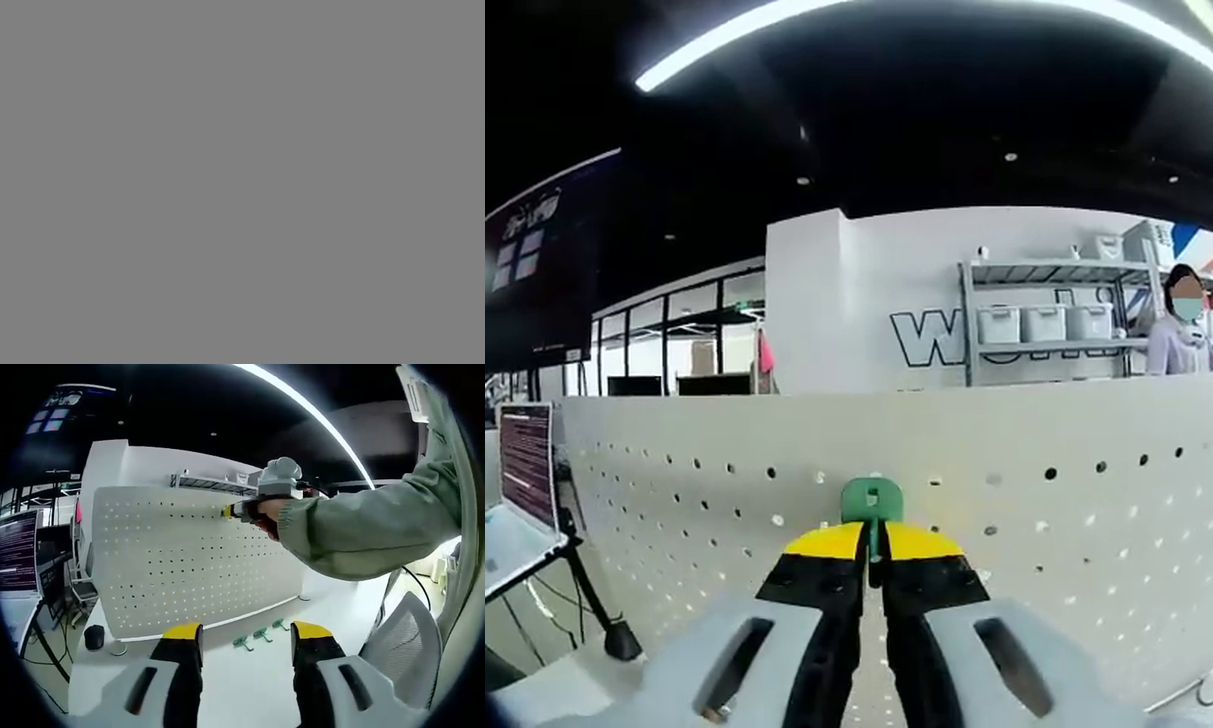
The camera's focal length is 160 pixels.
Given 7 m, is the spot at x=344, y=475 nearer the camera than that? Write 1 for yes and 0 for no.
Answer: 1
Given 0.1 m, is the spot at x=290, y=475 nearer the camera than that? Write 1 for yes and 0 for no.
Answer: 0
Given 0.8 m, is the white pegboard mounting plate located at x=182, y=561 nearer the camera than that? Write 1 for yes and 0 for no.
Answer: 1
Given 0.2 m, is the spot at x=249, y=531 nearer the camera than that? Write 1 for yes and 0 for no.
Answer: 0
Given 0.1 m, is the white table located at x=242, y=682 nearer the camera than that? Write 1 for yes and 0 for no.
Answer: 0
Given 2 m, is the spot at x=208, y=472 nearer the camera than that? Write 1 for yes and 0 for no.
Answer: 0
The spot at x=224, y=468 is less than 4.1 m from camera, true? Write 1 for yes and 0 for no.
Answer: 1
